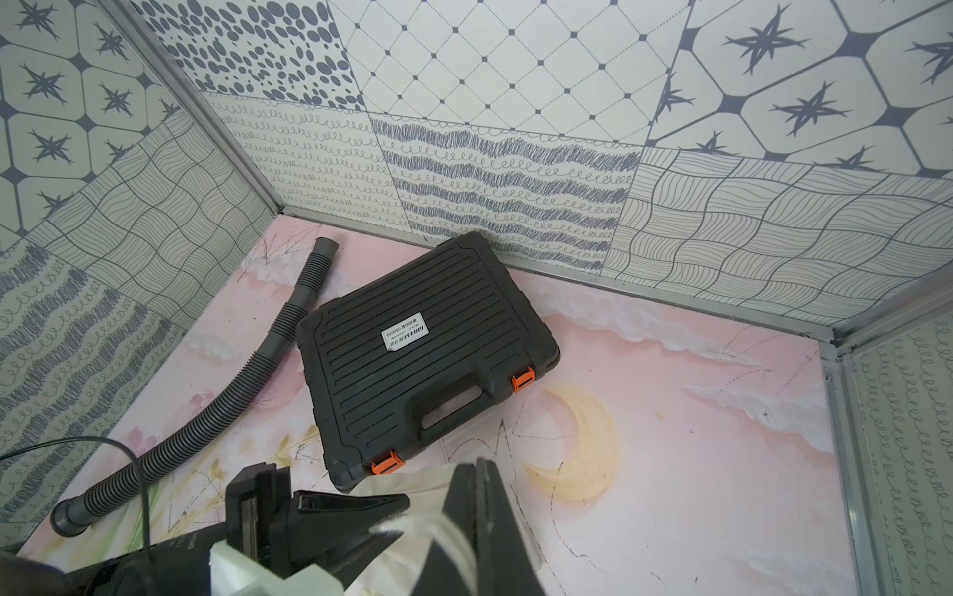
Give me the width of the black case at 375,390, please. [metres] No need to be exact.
0.36 m.
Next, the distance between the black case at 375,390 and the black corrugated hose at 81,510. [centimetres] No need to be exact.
47 cm.
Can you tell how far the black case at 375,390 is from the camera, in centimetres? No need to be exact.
49 cm.
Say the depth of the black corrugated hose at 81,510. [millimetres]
494 mm.
